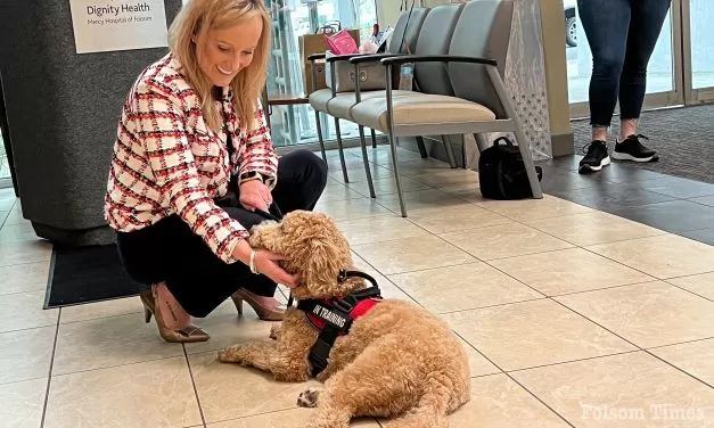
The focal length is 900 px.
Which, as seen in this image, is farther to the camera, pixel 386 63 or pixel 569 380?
pixel 386 63

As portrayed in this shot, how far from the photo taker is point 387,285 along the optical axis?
2.87 m

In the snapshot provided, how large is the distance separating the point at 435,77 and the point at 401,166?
32.4 inches

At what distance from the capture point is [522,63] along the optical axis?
16.4ft

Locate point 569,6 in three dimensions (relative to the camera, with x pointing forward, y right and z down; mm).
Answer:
(6902, 1627, -1588)

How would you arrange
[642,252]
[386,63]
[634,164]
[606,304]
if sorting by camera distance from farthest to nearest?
1. [634,164]
2. [386,63]
3. [642,252]
4. [606,304]

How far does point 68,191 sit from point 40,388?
5.71ft

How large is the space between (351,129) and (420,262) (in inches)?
147

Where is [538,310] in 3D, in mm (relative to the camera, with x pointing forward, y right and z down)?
(2490, 499, 265)

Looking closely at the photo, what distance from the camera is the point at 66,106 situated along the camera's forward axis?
12.2 feet

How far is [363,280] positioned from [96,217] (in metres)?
2.10

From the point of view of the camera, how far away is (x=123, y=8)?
3.71m

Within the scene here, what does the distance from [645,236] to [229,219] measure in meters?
1.70

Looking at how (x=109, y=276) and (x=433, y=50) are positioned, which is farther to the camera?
(x=433, y=50)

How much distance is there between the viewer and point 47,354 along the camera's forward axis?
97.8 inches

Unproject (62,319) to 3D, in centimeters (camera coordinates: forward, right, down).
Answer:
(282, -92, 33)

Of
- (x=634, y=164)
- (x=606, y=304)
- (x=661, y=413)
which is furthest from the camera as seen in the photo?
(x=634, y=164)

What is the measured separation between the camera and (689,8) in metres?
6.92

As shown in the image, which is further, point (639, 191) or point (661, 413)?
point (639, 191)

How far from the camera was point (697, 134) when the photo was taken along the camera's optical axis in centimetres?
541

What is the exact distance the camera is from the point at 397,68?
5074mm

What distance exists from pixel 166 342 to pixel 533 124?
3.09 metres

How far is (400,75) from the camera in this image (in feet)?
16.7
